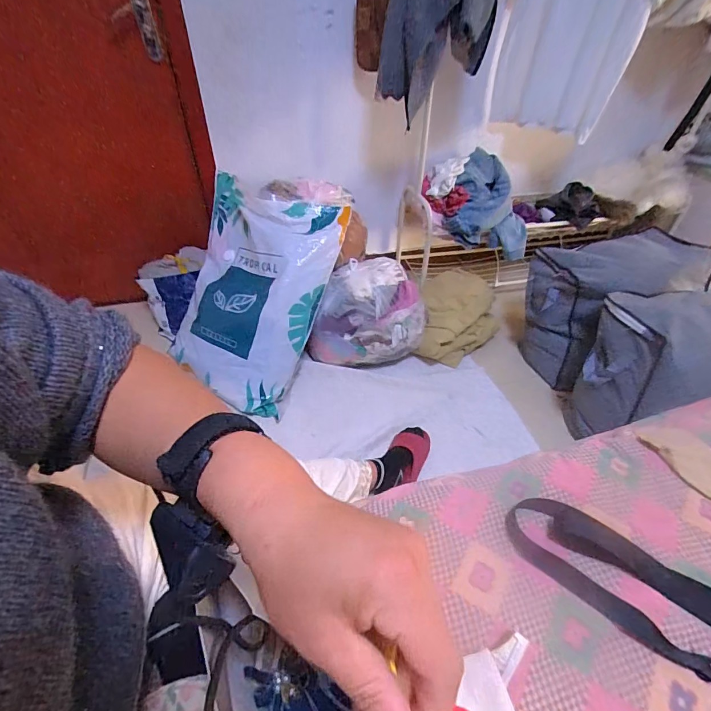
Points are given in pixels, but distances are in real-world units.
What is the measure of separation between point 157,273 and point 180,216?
24.6 centimetres

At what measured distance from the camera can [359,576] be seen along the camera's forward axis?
0.166m

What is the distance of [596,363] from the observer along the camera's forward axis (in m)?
1.066

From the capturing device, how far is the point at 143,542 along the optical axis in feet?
1.397

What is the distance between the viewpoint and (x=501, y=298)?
1709 mm

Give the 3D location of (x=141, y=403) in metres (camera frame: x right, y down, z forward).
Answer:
(-0.149, 0.033, 0.279)

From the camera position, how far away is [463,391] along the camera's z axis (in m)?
1.299

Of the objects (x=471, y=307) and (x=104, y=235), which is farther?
(x=104, y=235)

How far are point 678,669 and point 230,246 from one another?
4.339 ft

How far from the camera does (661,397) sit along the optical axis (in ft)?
2.942

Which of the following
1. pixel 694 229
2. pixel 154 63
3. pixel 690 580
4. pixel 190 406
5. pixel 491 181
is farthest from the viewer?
pixel 694 229

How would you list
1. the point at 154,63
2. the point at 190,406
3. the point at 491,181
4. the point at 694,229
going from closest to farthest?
the point at 190,406 → the point at 154,63 → the point at 491,181 → the point at 694,229

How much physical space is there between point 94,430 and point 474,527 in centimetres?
40.9

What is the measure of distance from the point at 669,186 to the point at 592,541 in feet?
6.064

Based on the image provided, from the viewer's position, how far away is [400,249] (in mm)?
1701

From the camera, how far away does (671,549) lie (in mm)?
466

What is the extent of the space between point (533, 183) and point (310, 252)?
1102 millimetres

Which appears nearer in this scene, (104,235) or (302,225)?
(302,225)

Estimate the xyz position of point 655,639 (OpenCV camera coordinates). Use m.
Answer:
(0.313, 0.296, 0.408)

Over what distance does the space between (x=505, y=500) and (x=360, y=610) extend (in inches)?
15.18

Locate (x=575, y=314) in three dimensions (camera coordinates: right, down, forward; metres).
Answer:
(0.678, -0.126, 1.212)

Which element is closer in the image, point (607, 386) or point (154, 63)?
point (607, 386)

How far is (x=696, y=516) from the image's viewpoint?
1.614ft
